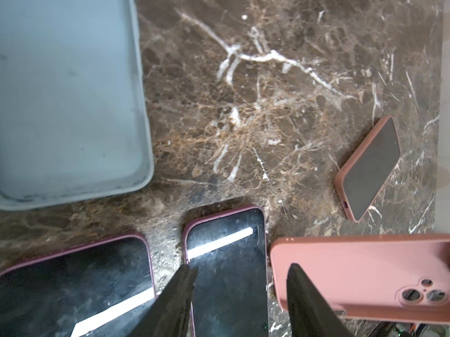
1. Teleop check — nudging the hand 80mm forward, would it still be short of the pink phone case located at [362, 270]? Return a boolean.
False
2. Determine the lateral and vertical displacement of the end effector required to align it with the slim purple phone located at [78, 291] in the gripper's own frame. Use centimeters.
Left 9.1cm, down 2.0cm.
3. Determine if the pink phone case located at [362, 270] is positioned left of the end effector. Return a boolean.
False
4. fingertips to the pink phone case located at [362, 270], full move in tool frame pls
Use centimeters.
Right 11.0cm, down 6.2cm, forward 4.8cm.
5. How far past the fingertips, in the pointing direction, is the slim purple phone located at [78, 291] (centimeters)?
0.7cm.
